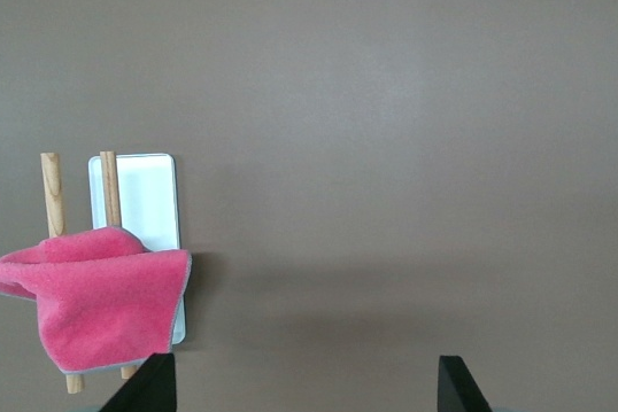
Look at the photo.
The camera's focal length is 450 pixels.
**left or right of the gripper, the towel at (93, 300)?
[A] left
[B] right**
[A]

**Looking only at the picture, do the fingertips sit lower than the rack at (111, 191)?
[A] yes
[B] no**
[A]

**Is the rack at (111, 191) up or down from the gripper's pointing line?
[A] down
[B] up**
[B]

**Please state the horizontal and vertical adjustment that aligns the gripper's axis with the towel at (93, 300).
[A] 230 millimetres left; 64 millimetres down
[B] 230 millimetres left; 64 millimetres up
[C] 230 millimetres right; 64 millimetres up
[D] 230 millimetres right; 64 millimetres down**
[A]

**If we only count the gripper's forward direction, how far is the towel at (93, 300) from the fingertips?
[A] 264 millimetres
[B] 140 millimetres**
[A]

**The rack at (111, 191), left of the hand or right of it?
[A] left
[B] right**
[A]

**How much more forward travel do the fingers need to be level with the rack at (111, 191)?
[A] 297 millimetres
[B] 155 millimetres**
[A]

